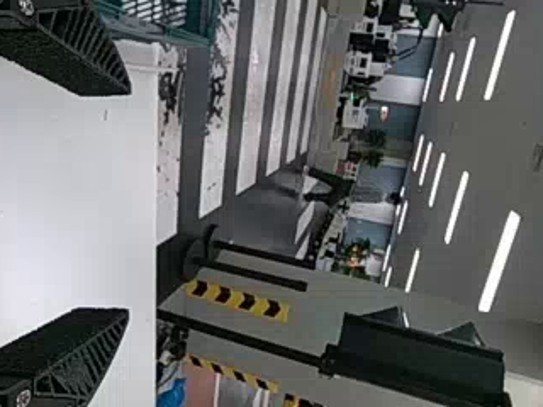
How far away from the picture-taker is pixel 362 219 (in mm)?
14305

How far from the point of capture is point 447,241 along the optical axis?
6288mm

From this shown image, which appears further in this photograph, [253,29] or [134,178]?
[253,29]

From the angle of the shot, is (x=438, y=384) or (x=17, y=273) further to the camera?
(x=438, y=384)

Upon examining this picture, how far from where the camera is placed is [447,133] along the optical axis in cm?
827.1

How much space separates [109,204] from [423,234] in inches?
339.11

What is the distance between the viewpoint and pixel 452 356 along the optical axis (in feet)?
5.43

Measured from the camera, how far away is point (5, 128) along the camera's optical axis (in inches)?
16.07

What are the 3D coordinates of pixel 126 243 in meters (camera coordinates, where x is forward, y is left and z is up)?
(0.674, 0.267, -0.073)

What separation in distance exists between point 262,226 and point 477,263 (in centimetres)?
271.3

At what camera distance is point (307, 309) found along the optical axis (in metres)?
2.67

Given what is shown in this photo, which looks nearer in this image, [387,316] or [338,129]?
[387,316]

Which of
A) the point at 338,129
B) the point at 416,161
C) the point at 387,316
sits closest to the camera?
the point at 387,316

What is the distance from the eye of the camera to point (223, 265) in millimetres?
2648

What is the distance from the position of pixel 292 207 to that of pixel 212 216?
11.026 feet

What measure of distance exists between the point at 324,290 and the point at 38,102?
2.72 m

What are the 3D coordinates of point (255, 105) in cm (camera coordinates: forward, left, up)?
(349.1, 15.6, 92.8)

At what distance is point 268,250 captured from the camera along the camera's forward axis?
17.106 feet

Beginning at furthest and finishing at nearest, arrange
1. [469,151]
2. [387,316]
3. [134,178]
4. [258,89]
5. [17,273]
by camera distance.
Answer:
[469,151]
[258,89]
[387,316]
[134,178]
[17,273]

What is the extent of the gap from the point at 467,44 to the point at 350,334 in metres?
8.36

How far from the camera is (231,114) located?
2966 mm

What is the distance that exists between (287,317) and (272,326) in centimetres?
13.8

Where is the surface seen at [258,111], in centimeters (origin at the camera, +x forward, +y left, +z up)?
(359.4, 12.7, 90.5)
